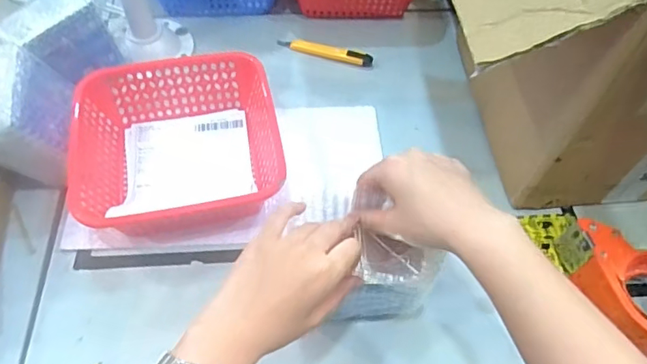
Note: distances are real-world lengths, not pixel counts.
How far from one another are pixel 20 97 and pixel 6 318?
23.1cm

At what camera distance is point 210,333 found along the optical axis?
0.333 metres

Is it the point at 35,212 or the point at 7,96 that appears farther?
the point at 35,212

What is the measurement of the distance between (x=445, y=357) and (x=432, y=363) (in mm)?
15

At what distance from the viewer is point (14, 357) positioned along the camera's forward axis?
508 mm

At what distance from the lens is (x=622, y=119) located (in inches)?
18.62

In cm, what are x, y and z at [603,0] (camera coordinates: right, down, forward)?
(21.1, -13.7, 38.6)

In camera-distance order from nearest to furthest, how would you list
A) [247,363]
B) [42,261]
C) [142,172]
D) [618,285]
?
[247,363] → [618,285] → [42,261] → [142,172]

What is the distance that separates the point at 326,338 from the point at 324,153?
0.795 ft

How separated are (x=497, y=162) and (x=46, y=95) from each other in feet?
1.786

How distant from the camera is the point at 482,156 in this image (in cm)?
66.6

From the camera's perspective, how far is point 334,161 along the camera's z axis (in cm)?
66.3

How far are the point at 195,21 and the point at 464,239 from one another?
621mm

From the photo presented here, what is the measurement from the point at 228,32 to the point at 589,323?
66.1cm

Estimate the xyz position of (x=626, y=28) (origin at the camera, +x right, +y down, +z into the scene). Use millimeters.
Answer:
(237, -120, 402)

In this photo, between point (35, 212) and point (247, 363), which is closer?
point (247, 363)

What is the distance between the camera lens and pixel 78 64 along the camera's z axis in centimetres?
66.6

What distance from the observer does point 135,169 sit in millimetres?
632

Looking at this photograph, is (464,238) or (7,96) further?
(7,96)

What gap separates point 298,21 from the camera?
0.816 meters

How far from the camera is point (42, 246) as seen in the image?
23.03 inches

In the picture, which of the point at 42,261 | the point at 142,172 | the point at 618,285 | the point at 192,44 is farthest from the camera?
the point at 192,44

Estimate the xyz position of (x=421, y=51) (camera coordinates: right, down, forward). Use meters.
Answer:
(0.149, -0.199, 0.779)
